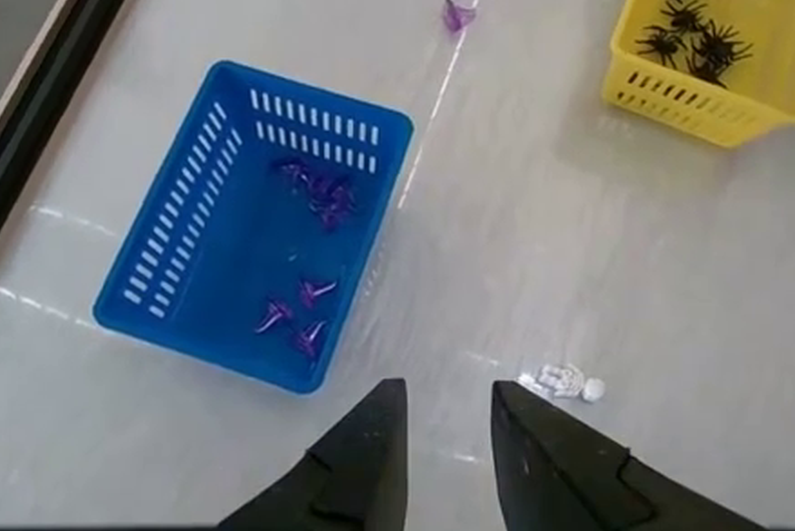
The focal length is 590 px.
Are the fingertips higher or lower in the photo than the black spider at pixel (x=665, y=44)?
Lower.

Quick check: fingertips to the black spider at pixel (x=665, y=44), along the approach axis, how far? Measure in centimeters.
Approximately 32.5 cm.

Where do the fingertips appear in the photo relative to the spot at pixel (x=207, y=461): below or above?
Above.

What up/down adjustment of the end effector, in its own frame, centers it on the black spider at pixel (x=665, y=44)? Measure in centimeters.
8.5 cm up.

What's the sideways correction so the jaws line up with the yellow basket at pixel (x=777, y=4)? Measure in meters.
0.243 m right.

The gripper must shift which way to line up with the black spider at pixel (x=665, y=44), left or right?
Right.

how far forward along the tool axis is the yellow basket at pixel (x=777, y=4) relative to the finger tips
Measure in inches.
Approximately 13.3 in.

